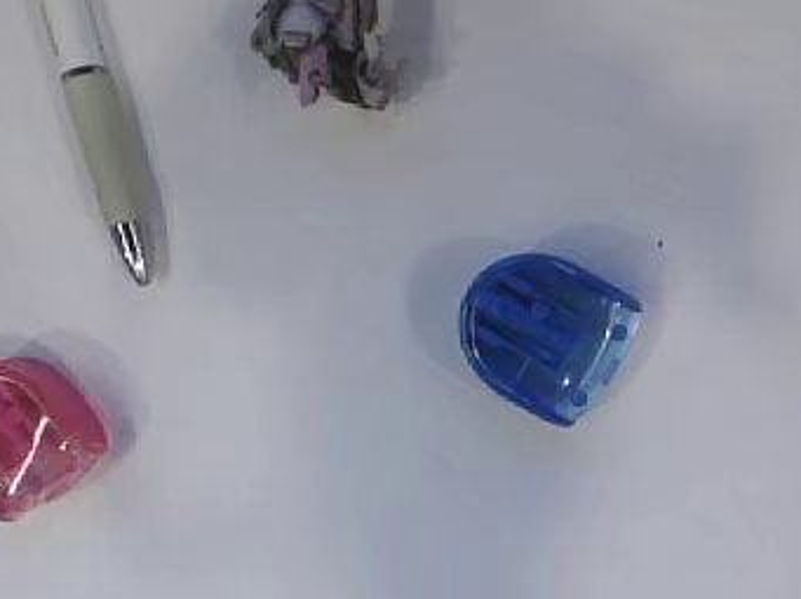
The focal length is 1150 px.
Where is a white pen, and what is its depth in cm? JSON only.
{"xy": [97, 109], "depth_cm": 29.3}
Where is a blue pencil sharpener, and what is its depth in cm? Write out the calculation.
Pixel: (546, 330)
Edges: (467, 291), (616, 372)
Apparent size = sqrt((616 - 467)**2 + (372 - 291)**2) = 170 px
Physical size ~ 4.0 cm
Distance = focal length * physical size / apparent size = 1150 * 4.0 / 170 = 27.1 cm
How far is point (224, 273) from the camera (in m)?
0.304
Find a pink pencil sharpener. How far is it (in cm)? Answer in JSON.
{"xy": [24, 435], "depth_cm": 30.2}
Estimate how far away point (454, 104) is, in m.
0.287
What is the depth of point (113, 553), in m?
0.321
